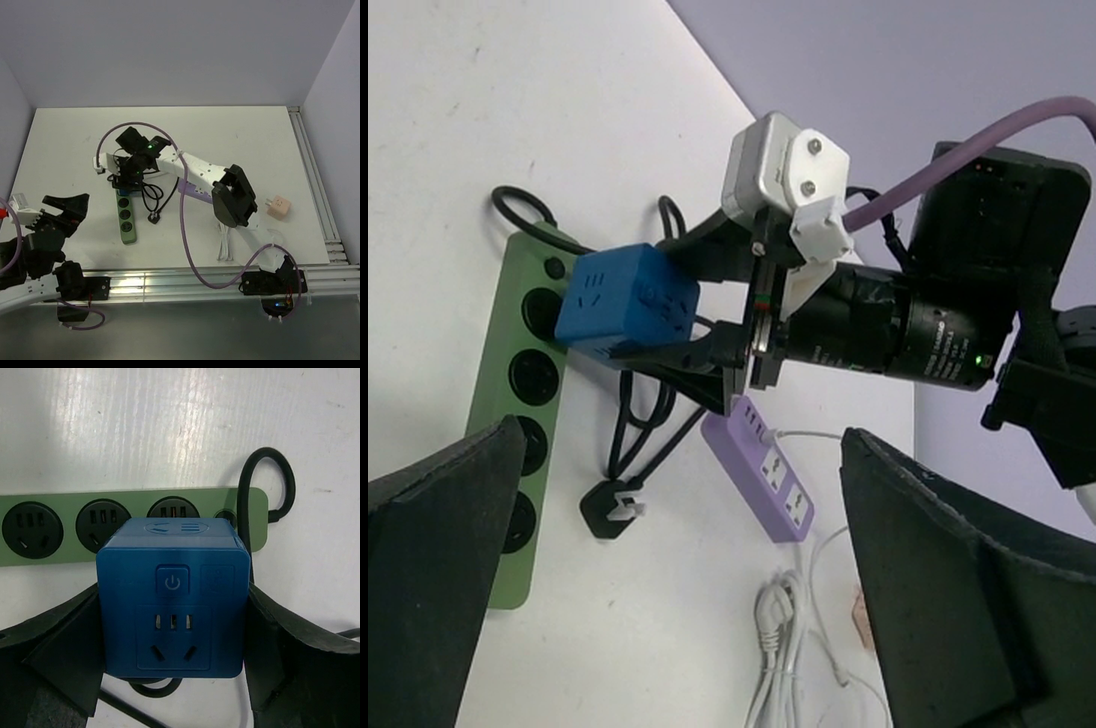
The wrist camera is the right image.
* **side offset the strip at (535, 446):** left by 10.0 centimetres
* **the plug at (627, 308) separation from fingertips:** 19.3 centimetres
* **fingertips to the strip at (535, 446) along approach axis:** 11.4 centimetres
